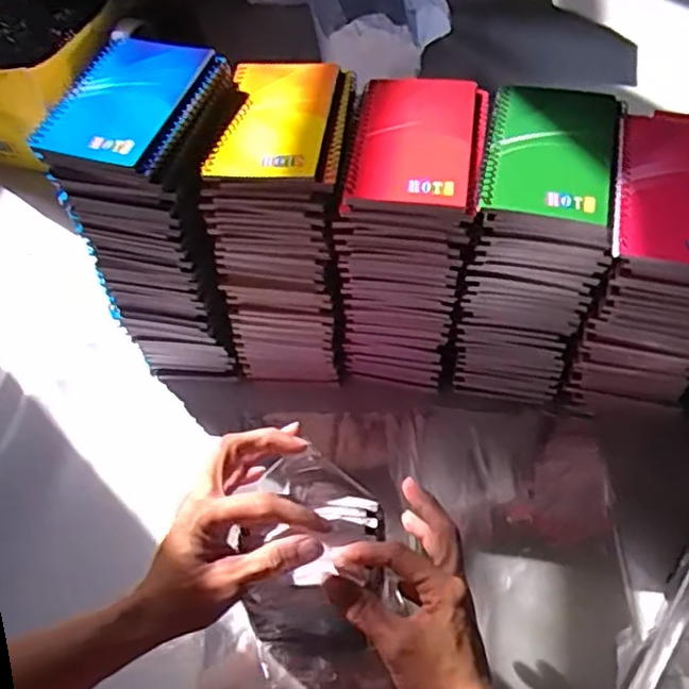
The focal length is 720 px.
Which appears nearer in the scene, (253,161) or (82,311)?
(253,161)

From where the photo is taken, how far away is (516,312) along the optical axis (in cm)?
55.1

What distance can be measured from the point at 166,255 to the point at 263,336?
11.1cm

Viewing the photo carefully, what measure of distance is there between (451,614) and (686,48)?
0.832 meters

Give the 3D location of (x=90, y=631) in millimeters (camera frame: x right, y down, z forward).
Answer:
(-142, 161, 404)

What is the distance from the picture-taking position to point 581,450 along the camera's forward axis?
25.92 inches

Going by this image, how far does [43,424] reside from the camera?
2.115ft

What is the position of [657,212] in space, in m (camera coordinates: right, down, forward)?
(0.194, -0.082, 0.446)

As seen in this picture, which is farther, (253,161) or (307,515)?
(253,161)

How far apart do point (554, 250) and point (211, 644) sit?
381 mm

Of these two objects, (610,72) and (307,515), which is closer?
(307,515)

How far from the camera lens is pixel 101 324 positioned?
2.591 feet

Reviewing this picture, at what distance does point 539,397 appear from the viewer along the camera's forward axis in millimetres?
632

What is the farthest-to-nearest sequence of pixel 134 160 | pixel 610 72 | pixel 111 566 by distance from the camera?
pixel 610 72 → pixel 111 566 → pixel 134 160

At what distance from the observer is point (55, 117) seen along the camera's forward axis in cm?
48.3

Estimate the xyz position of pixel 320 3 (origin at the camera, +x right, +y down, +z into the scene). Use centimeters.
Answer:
(-2.7, -37.8, 79.7)

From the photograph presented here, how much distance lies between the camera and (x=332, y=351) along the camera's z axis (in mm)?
616

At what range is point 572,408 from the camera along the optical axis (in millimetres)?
632

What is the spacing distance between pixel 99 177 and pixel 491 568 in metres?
0.408

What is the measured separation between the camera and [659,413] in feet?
2.021

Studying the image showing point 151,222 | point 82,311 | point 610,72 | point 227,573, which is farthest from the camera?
point 610,72

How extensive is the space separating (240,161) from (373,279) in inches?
5.08

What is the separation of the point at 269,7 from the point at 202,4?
0.309ft
